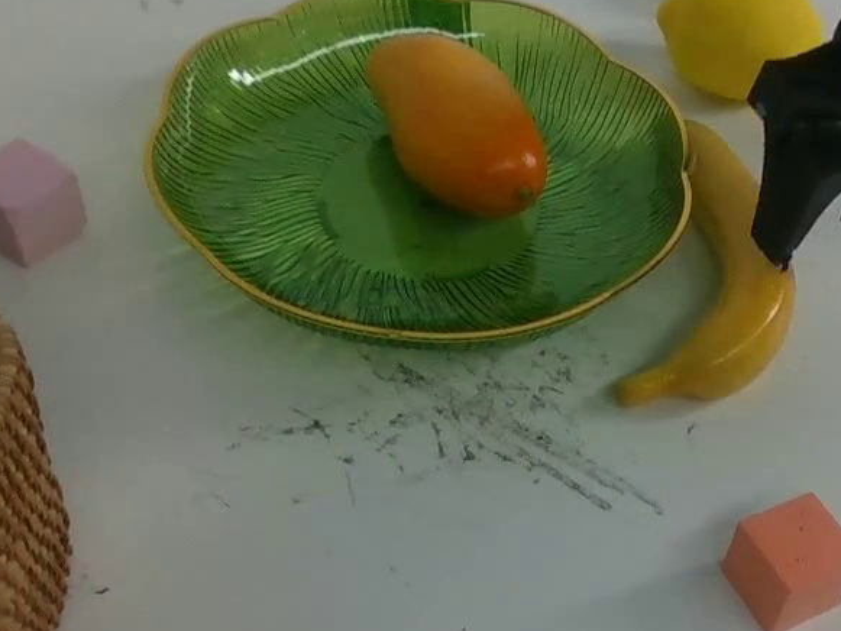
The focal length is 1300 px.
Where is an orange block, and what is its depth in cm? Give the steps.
Position in the image: (792, 560)
Endpoints: (741, 597), (840, 527)
Span in pixels = √((840 - 741)² + (597 - 527)²) = 121 px
Physical span ≈ 4.8 cm
Depth = focal length × physical span / span in pixels = 1300 × 4.8 / 121 = 51.6 cm
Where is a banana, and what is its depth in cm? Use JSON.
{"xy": [734, 343], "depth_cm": 56.6}
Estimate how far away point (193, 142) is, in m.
0.61
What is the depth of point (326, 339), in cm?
57.7
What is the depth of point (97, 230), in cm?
60.2
